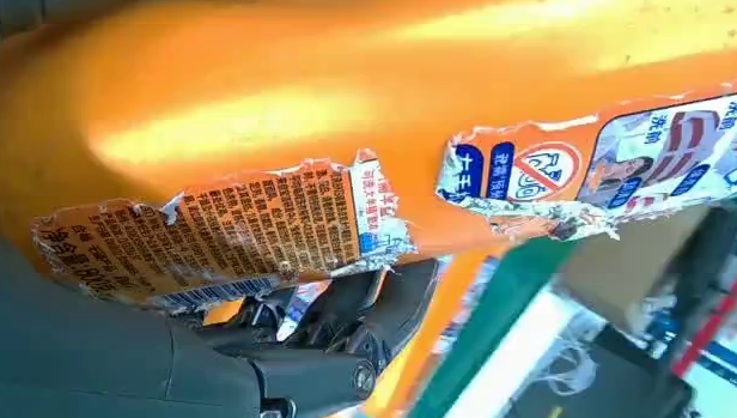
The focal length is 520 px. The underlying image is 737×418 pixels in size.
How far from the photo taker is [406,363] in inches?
17.10

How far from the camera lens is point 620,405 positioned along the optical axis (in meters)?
0.91

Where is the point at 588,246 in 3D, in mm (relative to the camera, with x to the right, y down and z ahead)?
(324, 56, 793)

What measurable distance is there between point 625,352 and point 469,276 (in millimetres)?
693

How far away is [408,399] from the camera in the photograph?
454mm

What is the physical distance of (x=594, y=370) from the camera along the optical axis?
3.178 ft

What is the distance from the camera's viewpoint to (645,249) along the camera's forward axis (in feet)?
2.46

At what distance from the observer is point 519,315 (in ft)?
2.59

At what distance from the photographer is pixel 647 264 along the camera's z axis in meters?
0.74

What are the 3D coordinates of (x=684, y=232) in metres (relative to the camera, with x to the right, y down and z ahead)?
(0.429, 0.034, 0.735)

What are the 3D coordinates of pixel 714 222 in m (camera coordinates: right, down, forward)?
(0.464, 0.019, 0.729)

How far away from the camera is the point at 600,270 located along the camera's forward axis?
772 millimetres

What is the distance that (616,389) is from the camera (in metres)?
0.93
